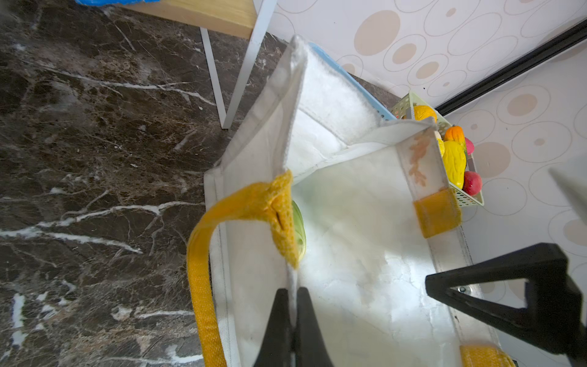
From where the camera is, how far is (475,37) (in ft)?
1.711

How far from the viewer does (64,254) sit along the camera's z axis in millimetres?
201

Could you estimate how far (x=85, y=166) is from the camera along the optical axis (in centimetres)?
22.9

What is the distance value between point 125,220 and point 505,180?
912 millimetres

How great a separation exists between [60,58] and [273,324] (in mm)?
375

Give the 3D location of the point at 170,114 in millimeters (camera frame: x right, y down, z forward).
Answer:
(-172, -93, 293)

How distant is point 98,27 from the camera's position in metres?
0.278

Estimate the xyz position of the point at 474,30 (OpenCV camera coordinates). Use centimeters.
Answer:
(45.3, -35.4, 50.3)

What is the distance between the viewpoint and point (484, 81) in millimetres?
652

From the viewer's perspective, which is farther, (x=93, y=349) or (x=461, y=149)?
(x=461, y=149)

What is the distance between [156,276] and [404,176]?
11.19 inches

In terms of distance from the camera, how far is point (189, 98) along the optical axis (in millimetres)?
313

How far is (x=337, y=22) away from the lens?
460 millimetres

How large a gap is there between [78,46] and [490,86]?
0.982m

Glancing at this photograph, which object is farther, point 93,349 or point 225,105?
point 225,105

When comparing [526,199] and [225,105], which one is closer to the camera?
[225,105]

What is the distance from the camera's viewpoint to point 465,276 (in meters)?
0.148

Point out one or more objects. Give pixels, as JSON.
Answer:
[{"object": "yellow handle", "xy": [200, 270]}]
